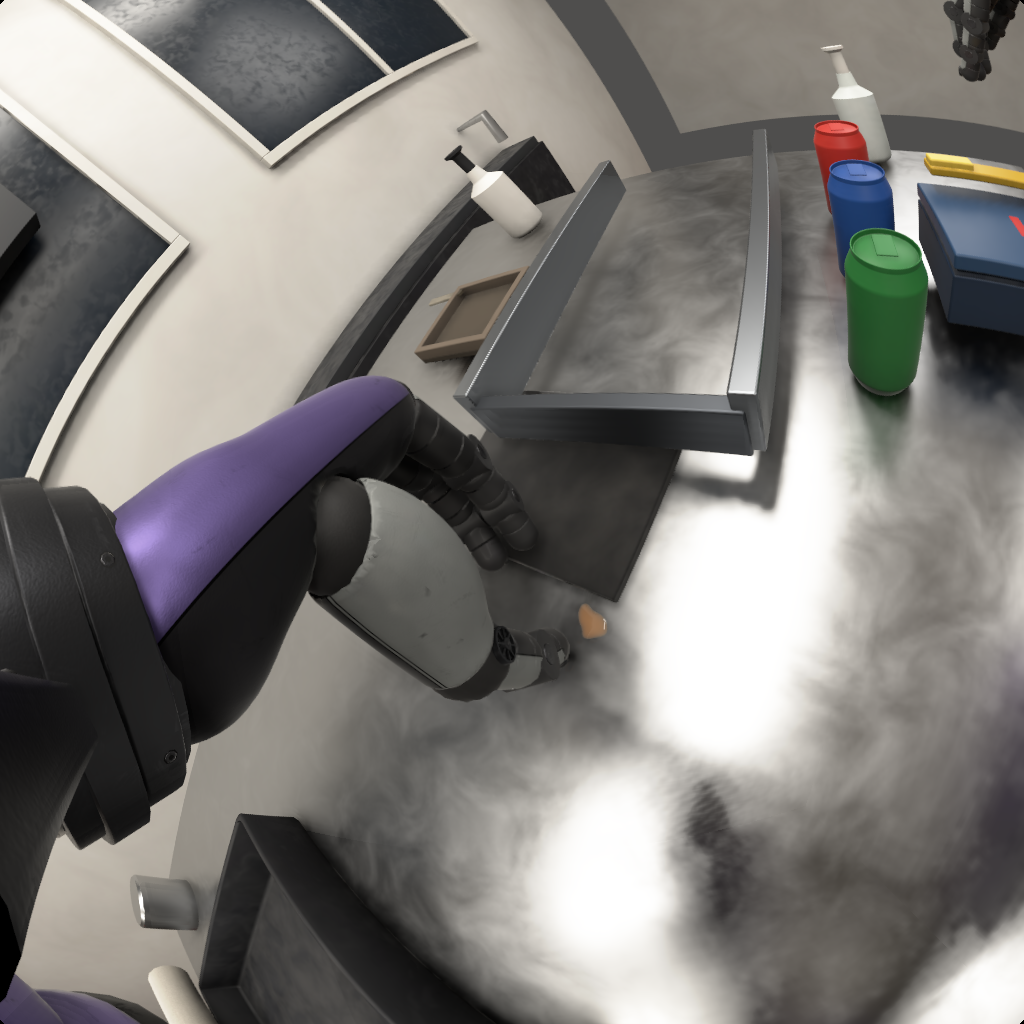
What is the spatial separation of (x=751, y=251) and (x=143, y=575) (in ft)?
1.181

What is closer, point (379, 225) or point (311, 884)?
point (311, 884)

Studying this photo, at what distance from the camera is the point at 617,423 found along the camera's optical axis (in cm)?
28.1

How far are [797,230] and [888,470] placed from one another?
30.4 cm

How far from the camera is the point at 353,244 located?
0.817m

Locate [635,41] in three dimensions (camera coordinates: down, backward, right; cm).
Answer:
(-347.6, -174.4, 91.2)

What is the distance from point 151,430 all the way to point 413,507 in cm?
78.1

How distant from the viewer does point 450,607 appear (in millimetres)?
141

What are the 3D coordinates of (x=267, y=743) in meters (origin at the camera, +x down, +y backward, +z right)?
(0.283, -0.421, -0.299)

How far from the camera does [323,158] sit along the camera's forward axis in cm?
69.5

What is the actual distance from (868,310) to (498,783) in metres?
0.384

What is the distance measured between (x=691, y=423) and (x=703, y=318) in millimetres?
174

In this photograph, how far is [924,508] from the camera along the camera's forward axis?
7.09 inches

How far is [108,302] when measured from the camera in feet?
1.517

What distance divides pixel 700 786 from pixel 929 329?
0.373m

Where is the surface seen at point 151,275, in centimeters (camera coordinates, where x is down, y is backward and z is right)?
(-42.4, -50.5, -64.6)

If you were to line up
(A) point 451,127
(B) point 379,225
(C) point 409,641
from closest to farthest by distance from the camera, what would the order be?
(C) point 409,641 < (B) point 379,225 < (A) point 451,127

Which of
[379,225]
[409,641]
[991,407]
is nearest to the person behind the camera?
[409,641]

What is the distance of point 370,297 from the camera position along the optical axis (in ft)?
2.832

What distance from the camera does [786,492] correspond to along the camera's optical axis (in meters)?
0.242

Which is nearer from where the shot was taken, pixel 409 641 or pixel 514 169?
pixel 409 641

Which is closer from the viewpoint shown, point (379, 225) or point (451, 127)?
point (379, 225)

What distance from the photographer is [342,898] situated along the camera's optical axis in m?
0.247
